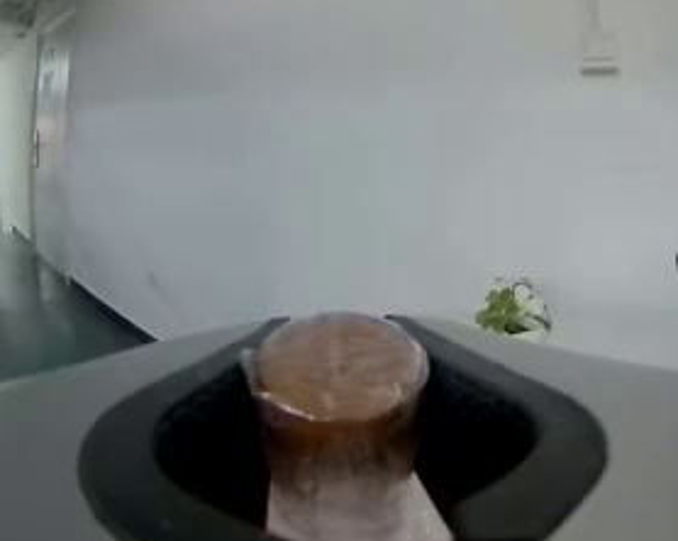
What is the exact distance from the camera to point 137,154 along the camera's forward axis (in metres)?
1.742

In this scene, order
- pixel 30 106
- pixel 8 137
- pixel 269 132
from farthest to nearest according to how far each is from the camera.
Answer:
pixel 8 137 > pixel 30 106 > pixel 269 132

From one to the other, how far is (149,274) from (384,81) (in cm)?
154.7

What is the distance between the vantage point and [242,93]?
1.254 m

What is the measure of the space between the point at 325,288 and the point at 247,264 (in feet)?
1.184

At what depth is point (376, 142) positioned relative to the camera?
1.020 meters

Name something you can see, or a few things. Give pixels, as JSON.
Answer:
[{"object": "brown cap", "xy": [340, 359]}]

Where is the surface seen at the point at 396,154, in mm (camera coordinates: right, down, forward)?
(164, -322, 997)

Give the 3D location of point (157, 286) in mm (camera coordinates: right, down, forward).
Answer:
(-918, 117, 1832)

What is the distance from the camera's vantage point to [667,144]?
25.19 inches

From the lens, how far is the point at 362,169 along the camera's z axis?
3.498 feet

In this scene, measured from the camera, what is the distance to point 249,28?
1.166 metres

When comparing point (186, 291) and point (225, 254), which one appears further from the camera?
point (186, 291)

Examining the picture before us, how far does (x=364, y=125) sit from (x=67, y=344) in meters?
2.201

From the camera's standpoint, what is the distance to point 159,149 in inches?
63.58

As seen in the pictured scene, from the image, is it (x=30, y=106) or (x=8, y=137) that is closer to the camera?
(x=30, y=106)

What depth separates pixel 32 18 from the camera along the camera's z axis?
2.695m

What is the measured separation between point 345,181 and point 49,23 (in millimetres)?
3667
